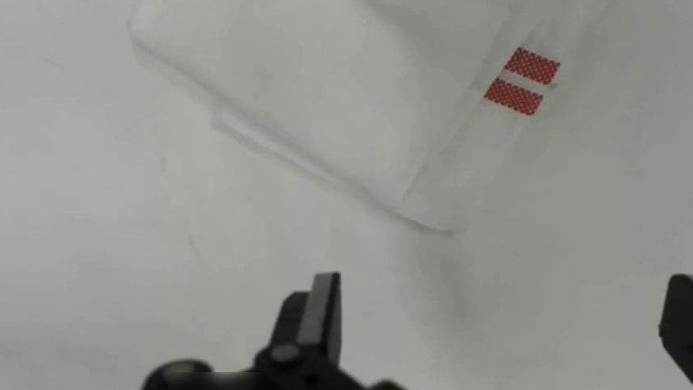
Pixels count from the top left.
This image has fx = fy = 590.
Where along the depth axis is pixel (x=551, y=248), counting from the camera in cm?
About 28.6 cm
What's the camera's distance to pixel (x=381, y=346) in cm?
About 32.5 cm
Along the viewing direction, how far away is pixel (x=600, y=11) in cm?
About 24.7 cm
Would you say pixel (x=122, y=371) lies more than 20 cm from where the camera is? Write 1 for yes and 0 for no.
1
